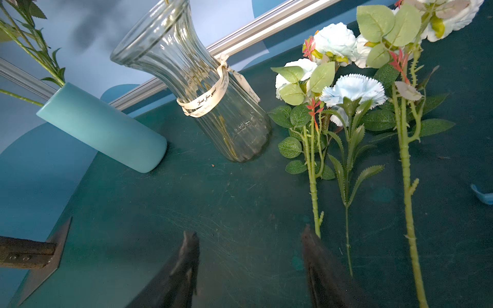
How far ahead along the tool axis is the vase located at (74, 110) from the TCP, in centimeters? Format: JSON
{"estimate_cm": 23.5}
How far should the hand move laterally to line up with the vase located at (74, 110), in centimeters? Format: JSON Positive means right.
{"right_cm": -30.8}
